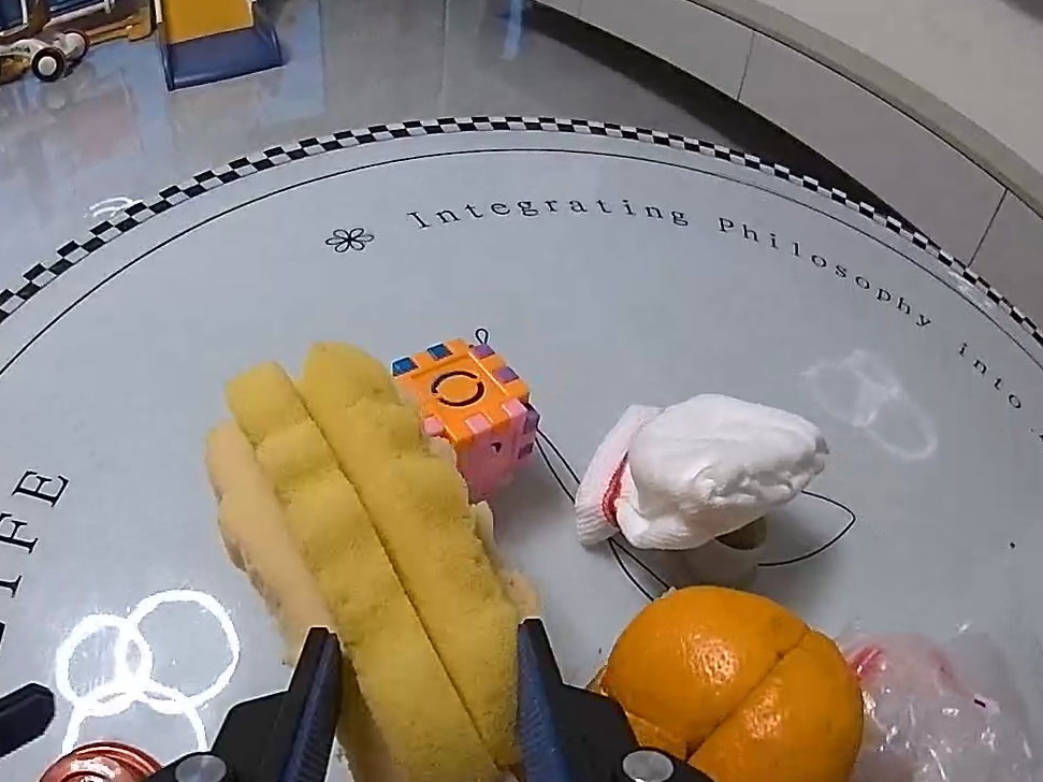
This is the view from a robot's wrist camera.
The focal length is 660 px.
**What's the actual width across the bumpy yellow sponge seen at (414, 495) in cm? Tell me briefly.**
Maybe 1.8 cm.

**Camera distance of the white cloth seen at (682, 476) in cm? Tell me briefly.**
Roughly 15.8 cm.

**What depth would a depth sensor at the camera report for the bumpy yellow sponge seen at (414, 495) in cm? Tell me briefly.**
Around 12.7 cm.

